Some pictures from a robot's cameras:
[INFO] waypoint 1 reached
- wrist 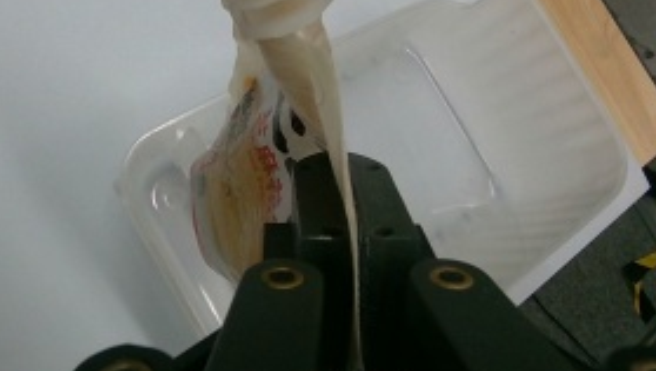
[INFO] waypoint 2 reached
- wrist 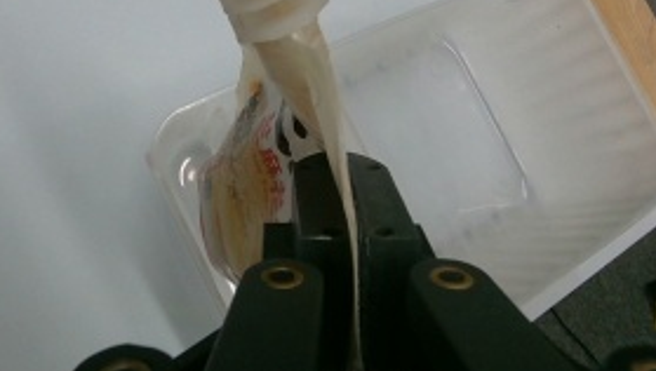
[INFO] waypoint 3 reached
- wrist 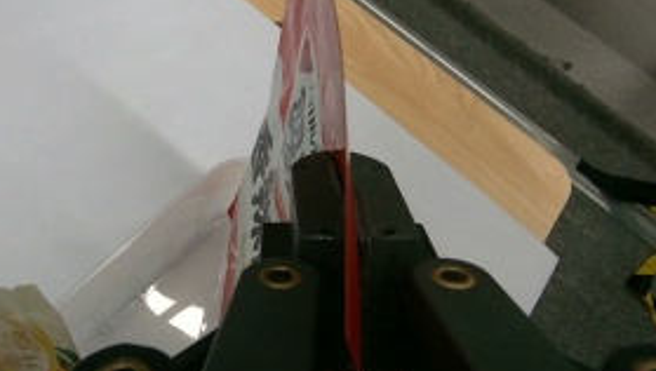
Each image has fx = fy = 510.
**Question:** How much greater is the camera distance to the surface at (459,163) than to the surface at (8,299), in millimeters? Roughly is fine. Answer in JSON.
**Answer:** {"result_mm": 259}

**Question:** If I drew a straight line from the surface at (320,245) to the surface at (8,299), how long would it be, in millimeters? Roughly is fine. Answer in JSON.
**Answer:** {"result_mm": 110}

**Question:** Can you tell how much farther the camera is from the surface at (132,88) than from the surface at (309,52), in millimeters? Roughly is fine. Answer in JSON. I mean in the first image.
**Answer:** {"result_mm": 191}

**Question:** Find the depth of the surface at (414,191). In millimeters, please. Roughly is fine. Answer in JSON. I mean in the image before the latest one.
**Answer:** {"result_mm": 318}

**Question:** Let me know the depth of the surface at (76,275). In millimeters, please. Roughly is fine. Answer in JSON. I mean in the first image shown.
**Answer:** {"result_mm": 253}

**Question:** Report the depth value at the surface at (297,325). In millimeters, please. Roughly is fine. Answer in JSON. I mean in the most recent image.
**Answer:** {"result_mm": 63}

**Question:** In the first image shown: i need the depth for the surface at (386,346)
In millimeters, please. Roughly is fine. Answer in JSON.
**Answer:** {"result_mm": 81}

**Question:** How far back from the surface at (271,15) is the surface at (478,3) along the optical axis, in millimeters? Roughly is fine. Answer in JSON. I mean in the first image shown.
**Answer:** {"result_mm": 210}

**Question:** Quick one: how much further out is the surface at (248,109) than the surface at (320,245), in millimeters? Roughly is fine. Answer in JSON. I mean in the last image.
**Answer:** {"result_mm": 267}

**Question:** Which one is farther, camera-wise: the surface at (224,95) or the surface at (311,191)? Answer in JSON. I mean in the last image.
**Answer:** {"result": "surface at (224,95)"}

